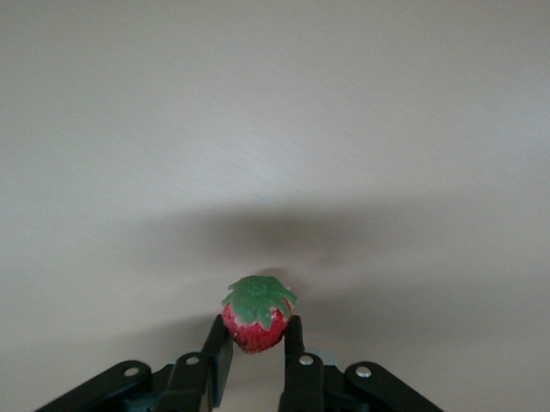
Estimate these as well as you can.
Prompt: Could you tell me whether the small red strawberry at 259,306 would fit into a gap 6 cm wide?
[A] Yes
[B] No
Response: A

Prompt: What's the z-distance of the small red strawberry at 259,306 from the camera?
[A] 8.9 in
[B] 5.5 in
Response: B

